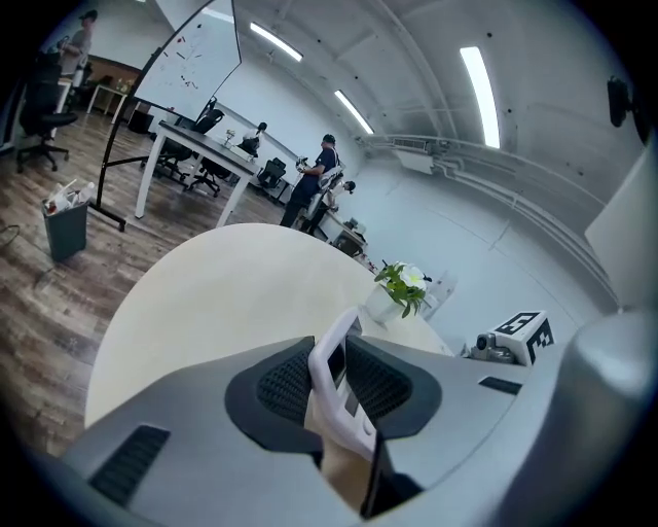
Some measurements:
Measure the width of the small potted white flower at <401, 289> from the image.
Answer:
10.3 centimeters
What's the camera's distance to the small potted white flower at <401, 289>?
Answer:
30.5 centimeters
